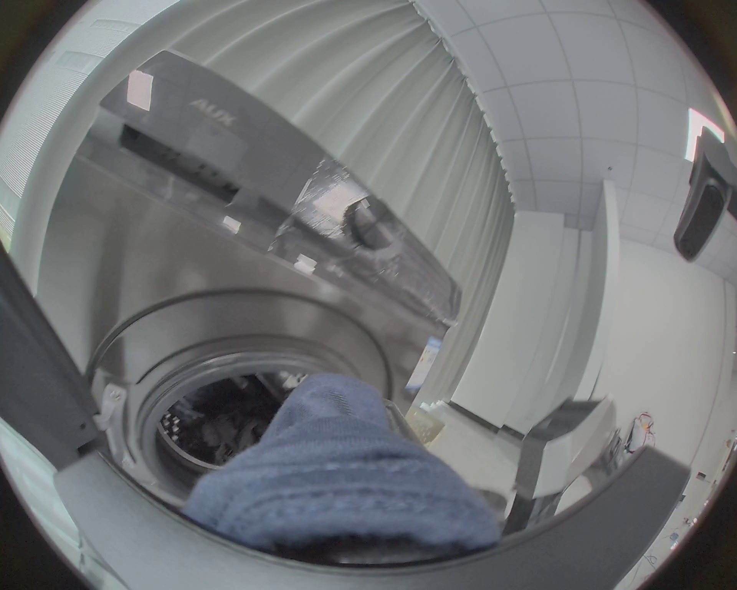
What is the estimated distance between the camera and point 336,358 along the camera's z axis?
247 millimetres

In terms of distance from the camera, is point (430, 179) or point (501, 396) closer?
point (430, 179)

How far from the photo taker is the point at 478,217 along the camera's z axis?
159.2cm

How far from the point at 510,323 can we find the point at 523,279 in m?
0.61

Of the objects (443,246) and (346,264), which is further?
(443,246)

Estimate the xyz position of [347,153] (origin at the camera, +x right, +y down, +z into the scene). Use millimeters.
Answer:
(-77, -565, 696)

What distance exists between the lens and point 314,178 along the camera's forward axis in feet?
0.55

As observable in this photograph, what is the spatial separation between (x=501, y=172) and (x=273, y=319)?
9.113ft

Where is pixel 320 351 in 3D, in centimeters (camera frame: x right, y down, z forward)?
(-5.6, 6.9, 23.0)

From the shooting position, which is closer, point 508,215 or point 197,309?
point 197,309

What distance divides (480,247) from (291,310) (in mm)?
1971

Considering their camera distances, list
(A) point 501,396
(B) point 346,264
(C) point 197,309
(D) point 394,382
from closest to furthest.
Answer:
(C) point 197,309 → (B) point 346,264 → (D) point 394,382 → (A) point 501,396

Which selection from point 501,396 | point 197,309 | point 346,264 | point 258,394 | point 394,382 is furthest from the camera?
point 501,396

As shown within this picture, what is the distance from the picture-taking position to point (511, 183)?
204.8 cm

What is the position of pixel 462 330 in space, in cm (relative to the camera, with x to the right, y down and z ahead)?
(96.1, 37.1, 186.8)

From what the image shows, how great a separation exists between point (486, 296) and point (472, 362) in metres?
0.85

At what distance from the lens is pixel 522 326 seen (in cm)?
203.1

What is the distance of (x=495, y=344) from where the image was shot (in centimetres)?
215.3

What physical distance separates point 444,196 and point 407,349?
1.21m

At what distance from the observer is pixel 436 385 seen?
6.006 feet

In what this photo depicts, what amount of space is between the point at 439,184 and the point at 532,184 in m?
1.91

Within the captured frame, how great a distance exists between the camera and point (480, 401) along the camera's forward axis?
202.4cm

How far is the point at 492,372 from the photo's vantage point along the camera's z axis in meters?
2.07
